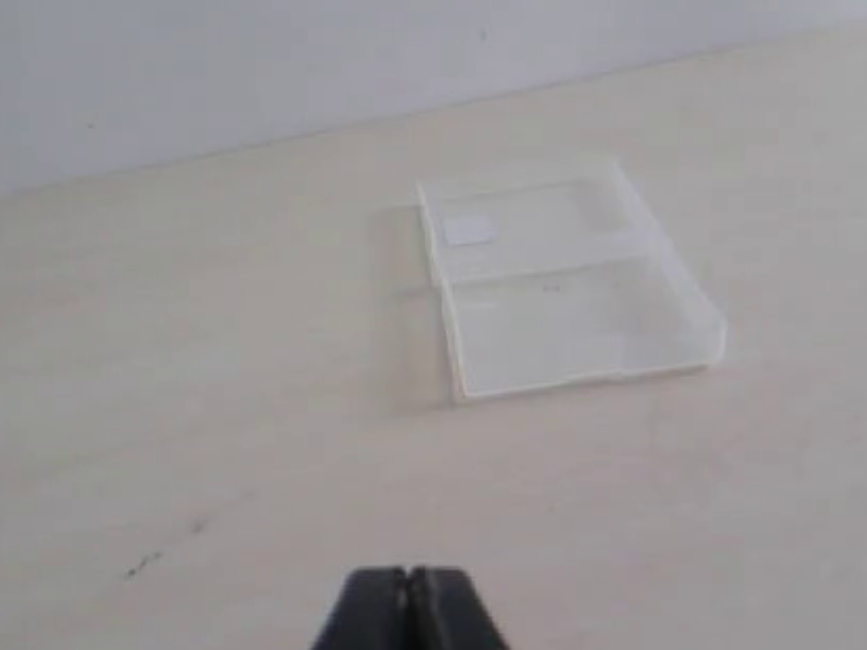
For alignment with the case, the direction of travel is right.
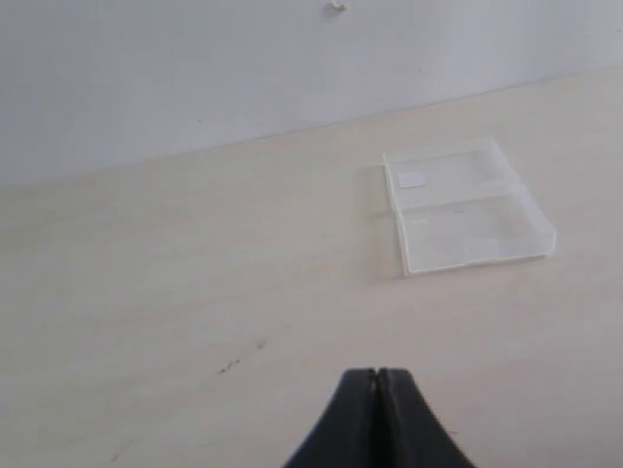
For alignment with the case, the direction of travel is right.
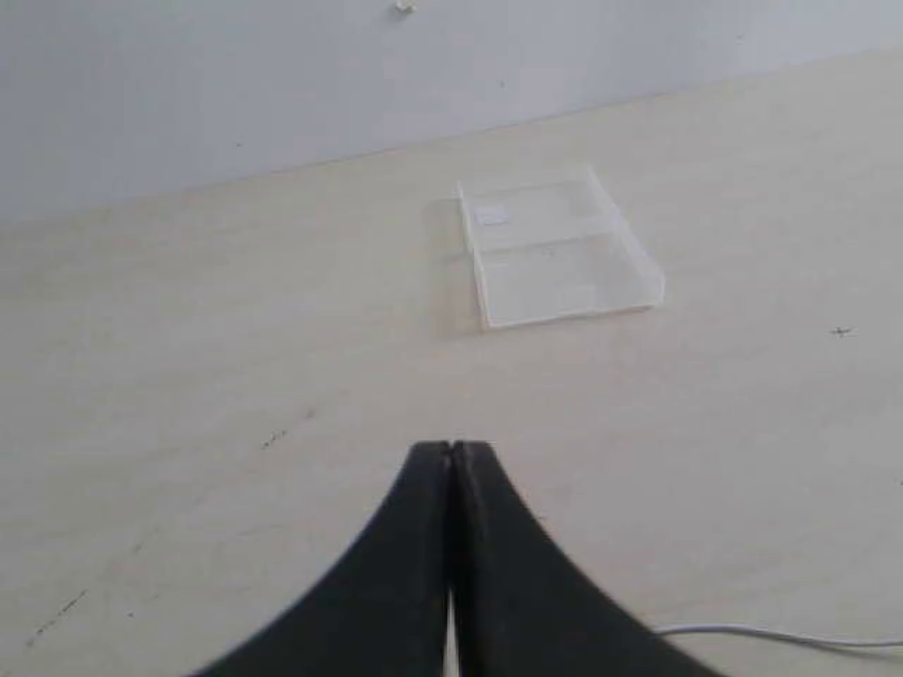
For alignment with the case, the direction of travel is right.
